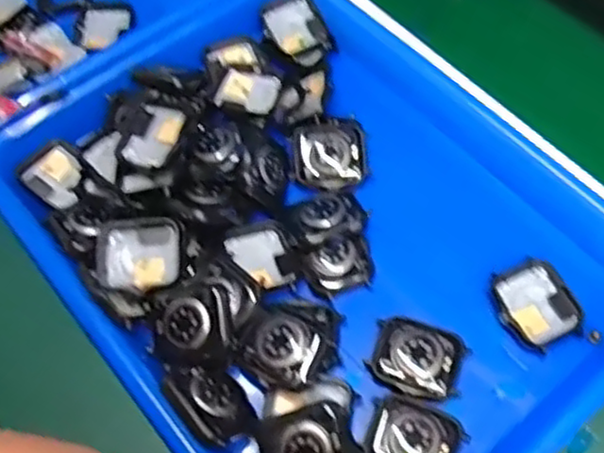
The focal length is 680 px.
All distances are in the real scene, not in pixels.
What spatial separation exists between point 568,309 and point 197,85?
0.251 metres

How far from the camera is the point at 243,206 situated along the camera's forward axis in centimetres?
38.2

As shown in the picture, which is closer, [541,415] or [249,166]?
[541,415]

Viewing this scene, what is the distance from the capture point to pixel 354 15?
446mm

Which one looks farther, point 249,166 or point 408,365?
point 249,166

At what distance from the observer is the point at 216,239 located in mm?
383

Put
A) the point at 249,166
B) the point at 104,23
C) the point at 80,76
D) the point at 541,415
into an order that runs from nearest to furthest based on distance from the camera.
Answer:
the point at 541,415, the point at 249,166, the point at 80,76, the point at 104,23

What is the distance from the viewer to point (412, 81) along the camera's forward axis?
43.7cm

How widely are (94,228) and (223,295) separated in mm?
88

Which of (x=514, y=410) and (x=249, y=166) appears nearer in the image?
(x=514, y=410)

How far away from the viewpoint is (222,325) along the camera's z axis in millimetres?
337

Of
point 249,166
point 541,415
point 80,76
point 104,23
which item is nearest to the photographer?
point 541,415

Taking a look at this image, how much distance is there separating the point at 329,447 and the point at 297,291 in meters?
0.086

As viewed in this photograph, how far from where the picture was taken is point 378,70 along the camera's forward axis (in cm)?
43.9

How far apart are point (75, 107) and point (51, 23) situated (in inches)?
3.55

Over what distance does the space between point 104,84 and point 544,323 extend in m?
0.292

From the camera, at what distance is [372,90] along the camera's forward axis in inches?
17.13

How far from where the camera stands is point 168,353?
0.343 m

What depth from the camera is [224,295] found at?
341 mm

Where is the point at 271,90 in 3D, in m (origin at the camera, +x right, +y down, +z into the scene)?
(-0.019, -0.084, 0.422)

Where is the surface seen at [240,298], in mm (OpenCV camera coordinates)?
(-31, 37, 347)

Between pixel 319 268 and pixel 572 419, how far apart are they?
14.6cm

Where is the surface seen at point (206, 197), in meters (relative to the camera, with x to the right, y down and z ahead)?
(-0.052, -0.016, 0.372)
